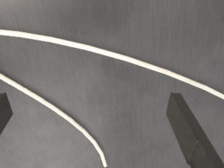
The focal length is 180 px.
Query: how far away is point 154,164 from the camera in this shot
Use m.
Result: 0.333 meters
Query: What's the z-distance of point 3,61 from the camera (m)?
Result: 0.204 meters
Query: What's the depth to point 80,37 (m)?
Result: 0.194 meters
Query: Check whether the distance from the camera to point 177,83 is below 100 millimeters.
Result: no
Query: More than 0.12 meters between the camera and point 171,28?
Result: yes
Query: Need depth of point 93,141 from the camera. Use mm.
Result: 283 millimeters
